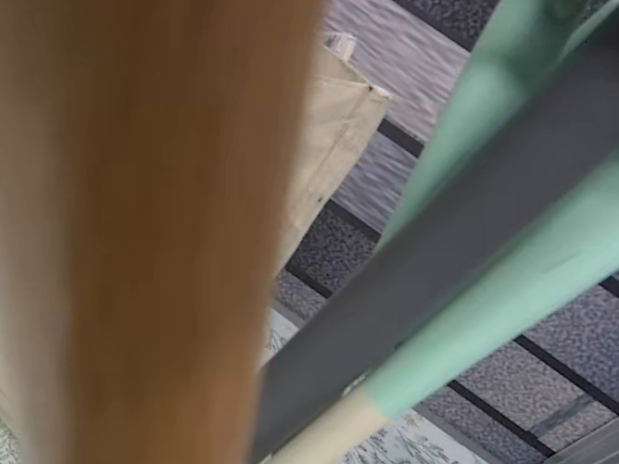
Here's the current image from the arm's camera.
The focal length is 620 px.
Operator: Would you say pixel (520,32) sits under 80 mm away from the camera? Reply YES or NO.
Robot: NO.
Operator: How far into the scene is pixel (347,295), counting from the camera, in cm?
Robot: 19.8
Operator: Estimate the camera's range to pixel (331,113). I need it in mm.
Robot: 326
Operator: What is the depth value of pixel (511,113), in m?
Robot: 0.171
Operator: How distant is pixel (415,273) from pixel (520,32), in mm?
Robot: 62
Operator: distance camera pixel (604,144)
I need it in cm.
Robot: 15.6
